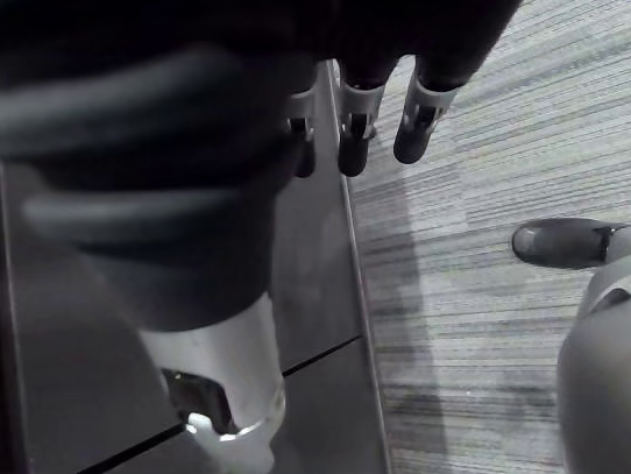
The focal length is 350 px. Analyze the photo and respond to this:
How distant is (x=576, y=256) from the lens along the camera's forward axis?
494 millimetres

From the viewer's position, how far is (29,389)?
0.420 ft

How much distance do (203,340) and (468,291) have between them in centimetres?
59.0

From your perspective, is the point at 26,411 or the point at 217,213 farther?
the point at 26,411

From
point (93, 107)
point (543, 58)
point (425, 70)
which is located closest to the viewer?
point (93, 107)

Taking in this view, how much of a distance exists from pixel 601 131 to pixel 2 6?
0.66 meters

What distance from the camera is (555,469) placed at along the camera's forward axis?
1.687 ft

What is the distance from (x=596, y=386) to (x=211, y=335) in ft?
0.48

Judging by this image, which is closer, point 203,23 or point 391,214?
point 203,23

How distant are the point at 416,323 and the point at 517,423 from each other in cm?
20.8

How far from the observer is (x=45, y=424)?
13.1cm

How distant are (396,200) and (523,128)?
21.4 cm

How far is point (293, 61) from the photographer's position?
0.196 feet

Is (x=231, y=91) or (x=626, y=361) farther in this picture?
(x=626, y=361)

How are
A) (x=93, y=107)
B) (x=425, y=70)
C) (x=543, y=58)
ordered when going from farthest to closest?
(x=543, y=58) → (x=425, y=70) → (x=93, y=107)

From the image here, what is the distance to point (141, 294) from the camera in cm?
5.4

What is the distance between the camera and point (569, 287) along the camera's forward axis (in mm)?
522

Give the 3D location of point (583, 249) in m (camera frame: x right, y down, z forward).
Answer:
(0.362, 0.018, 0.489)

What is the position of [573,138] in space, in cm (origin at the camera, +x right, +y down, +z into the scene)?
(37.1, -14.1, 53.0)

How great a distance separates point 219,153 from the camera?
0.05 meters

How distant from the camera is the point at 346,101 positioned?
148mm

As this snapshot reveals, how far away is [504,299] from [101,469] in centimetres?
56.5

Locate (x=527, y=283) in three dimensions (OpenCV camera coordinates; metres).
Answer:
(0.322, 0.072, 0.545)
